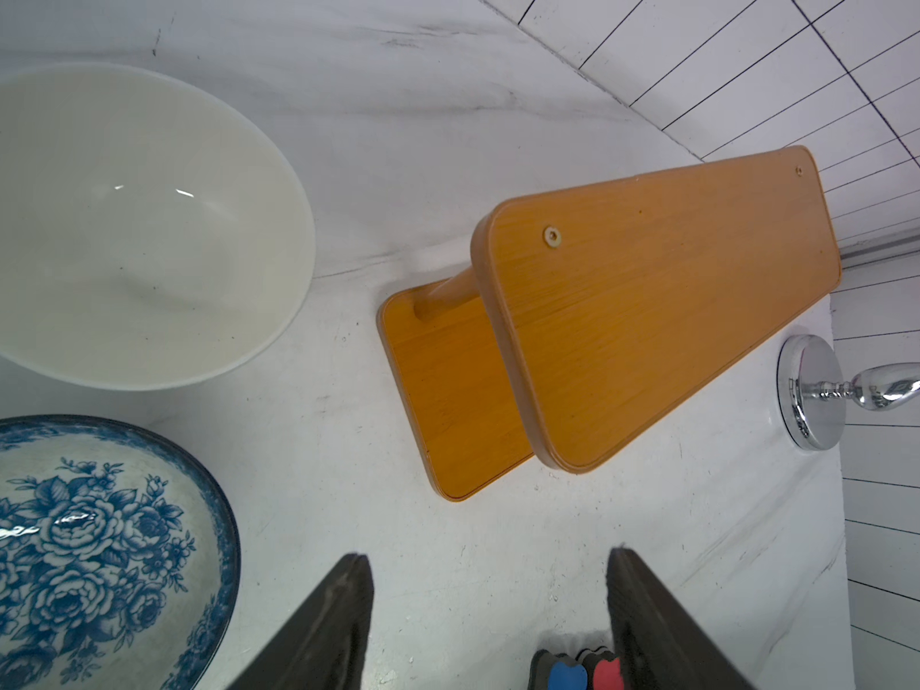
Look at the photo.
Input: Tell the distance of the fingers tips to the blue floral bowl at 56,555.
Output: Roughly 19.3 centimeters.
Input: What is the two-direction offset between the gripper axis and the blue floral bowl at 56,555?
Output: Left 17.8 centimeters, down 5.8 centimeters.
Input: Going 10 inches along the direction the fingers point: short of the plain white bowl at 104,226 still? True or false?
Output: False.
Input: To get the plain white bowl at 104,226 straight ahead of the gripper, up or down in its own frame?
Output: Up.
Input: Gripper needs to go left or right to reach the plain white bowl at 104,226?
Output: Left.
